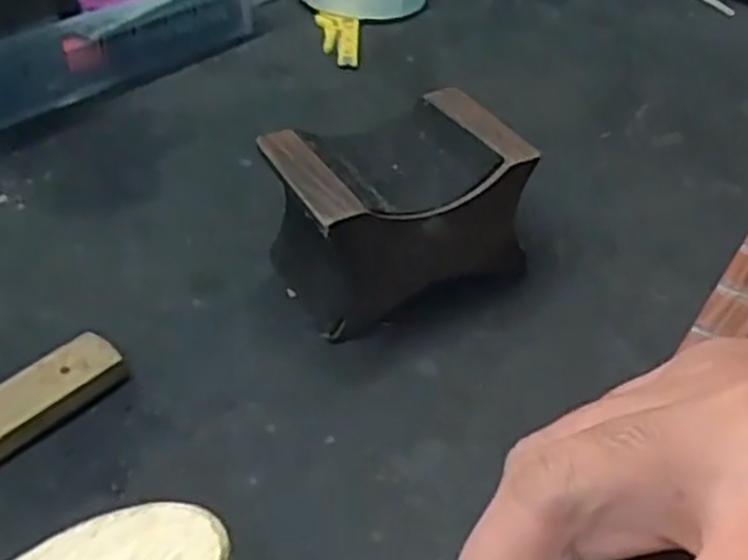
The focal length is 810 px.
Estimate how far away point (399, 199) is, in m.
0.294
